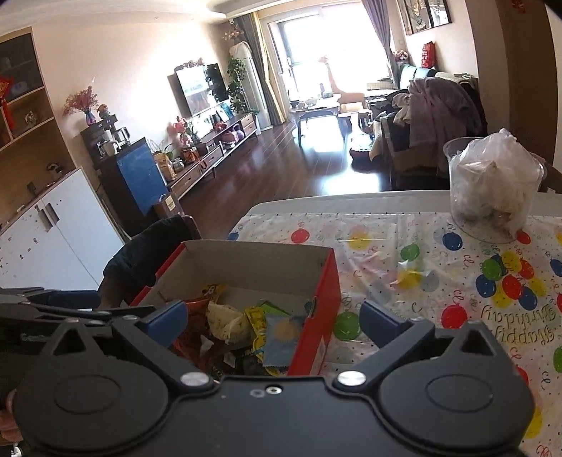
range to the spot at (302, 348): 9.9 in
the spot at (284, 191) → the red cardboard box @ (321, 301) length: 87.0 in
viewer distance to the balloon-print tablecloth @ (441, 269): 15.3 in
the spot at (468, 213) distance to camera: 17.1 in
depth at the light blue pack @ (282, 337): 12.7 in
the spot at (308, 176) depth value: 102.9 in
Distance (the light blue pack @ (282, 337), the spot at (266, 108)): 186.3 in
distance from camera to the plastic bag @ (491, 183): 13.1 in
